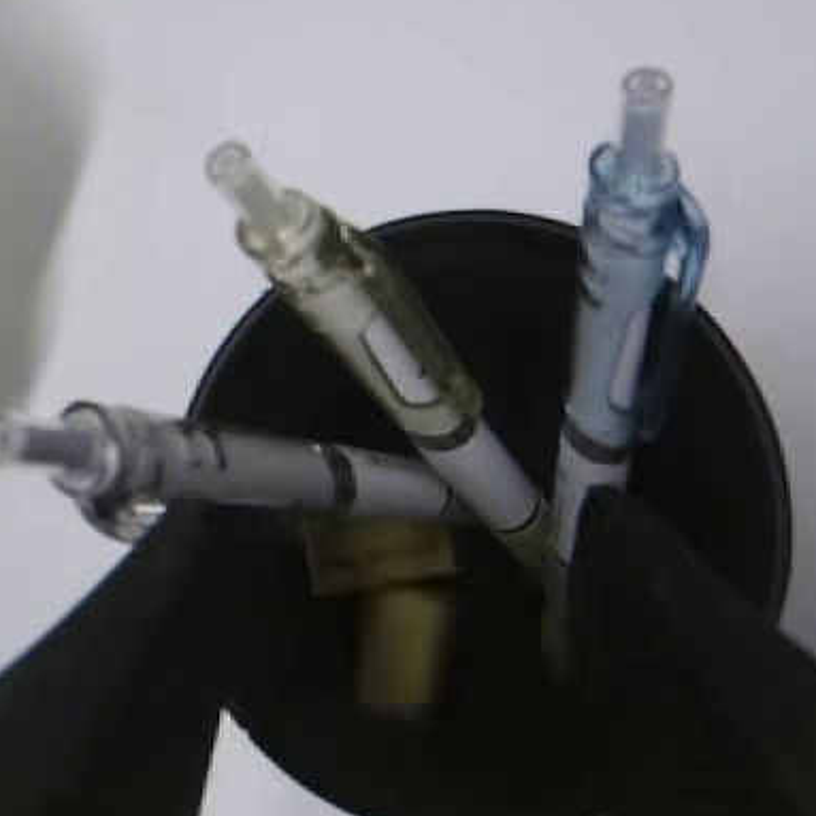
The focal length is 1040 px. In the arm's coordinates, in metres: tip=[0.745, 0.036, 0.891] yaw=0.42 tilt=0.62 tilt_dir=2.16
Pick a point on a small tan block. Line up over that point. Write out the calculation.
Small tan block: pixel (395, 599)
Spot straight below the gripper: (439, 568)
Offset right in the picture ≈ -0.008 m
Offset up in the picture ≈ -0.005 m
Picture right, in the arm's axes = (cos(yaw), sin(yaw)) = (cos(0.42), sin(0.42)) = (0.913, 0.408)
Picture up, in the arm's axes = (-sin(yaw), cos(yaw)) = (-0.408, 0.913)
Move = offset right × picture right + offset up × picture up = -0.008 × (0.913, 0.408) + (-0.005) × (-0.408, 0.913) = (-0.005, -0.008) m
Target = tip + move = (0.745, 0.036) + (-0.005, -0.008) = (0.740, 0.028) m
Distance to move = √((-0.005)² + (-0.008)²) = 0.009 m
Lined up before the move (within 0.02 m)? 0.009 < 0.02, so yes
